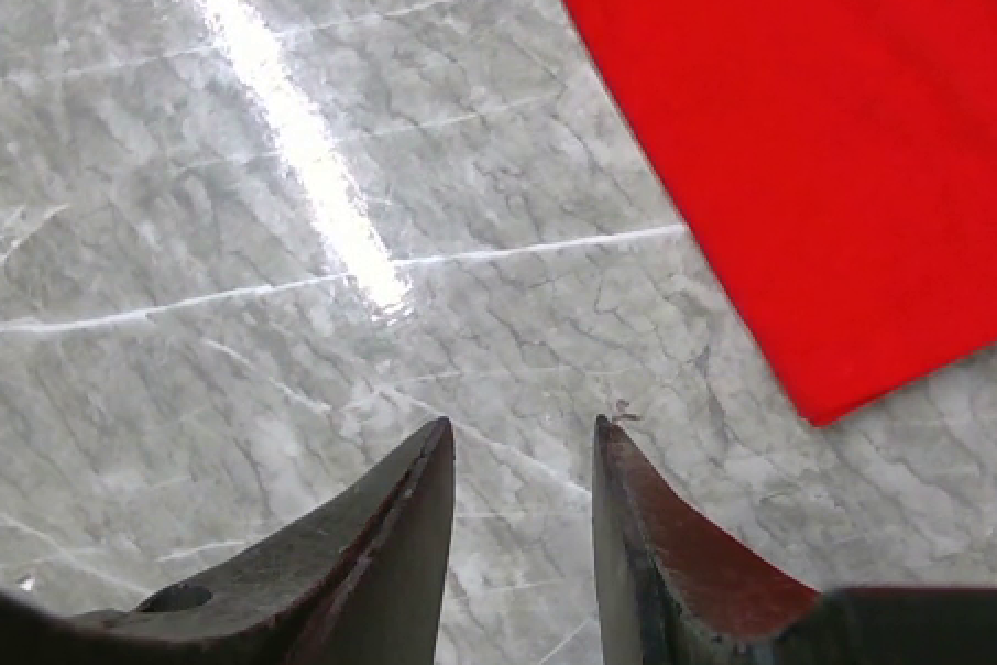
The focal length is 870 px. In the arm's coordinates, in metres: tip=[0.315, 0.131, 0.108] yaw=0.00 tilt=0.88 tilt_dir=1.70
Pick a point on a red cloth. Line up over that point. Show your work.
Red cloth: at (916, 53)
Where the gripper would land: (592, 400)
Offset right in the image ~ 0.086 m
Offset up in the image ~ 0.091 m
Image right, in the arm's axes = (cos(yaw), sin(yaw)) = (cos(0.00), sin(0.00)) = (1.000, 0.000)
Image up, in the arm's axes = (-sin(yaw), cos(yaw)) = (0.000, 1.000)
Move = offset right * image right + offset up * image up = 0.086 * (1.000, 0.000) + 0.091 * (0.000, 1.000) = (0.086, 0.091) m
New position = tip + move = (0.315, 0.131) + (0.086, 0.091) = (0.401, 0.222) m
Distance to move = sqrt(0.086**2 + 0.091**2) = 0.125 m
Already lined up (within 0.02 m)? 0.125 >= 0.02, so no
